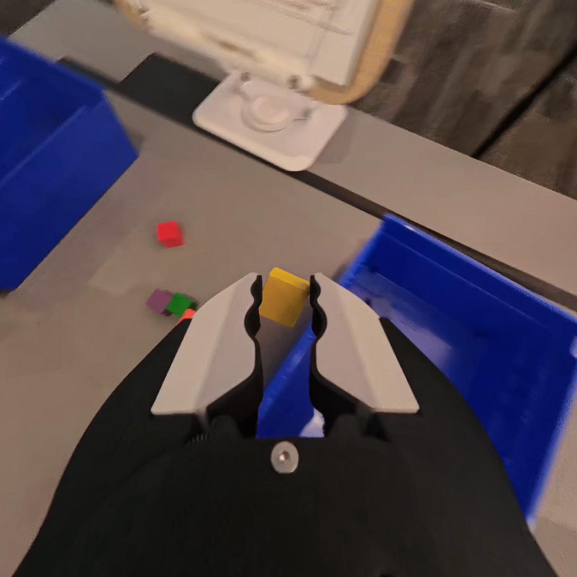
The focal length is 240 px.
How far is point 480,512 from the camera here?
4.5 cm

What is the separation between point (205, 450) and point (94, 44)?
2.448ft

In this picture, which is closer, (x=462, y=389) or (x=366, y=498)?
(x=366, y=498)

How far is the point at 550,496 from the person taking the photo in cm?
26.7

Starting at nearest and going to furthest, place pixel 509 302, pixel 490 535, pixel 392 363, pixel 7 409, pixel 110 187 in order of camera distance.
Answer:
pixel 490 535 < pixel 392 363 < pixel 509 302 < pixel 7 409 < pixel 110 187

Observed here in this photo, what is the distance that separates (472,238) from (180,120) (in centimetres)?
50.8

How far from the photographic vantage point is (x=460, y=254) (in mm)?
236

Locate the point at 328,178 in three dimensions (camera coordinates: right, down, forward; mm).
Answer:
(63, -174, 384)

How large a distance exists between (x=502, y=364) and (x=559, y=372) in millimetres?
53

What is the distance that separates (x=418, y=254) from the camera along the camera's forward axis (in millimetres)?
264

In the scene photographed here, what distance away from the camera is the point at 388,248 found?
0.284m

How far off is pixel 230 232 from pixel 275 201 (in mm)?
84

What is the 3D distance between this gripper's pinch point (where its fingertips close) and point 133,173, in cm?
38.9

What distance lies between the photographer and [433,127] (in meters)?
1.337

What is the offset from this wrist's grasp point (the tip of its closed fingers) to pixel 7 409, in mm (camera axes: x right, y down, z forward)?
(-339, 153, 148)

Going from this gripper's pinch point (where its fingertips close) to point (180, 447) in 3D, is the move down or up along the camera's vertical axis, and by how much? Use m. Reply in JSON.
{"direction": "down", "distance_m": 0.043}

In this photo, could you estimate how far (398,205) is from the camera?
14.58 inches

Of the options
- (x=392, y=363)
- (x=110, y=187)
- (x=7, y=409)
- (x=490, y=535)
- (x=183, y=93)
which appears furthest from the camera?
(x=183, y=93)

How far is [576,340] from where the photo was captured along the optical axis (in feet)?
0.727

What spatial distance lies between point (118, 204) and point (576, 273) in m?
0.674

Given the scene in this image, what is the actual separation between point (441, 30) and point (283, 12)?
2.192 m

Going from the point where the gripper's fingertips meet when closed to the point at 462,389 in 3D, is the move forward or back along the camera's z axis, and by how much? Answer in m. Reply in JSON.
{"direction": "forward", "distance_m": 0.150}

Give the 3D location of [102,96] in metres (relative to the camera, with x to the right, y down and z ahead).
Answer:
(-0.233, -0.241, 0.303)

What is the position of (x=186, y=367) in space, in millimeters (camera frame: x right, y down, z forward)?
(-31, 24, 75)

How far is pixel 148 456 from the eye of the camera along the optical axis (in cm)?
5.4

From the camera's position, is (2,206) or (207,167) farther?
(207,167)

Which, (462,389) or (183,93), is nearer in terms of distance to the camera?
(462,389)
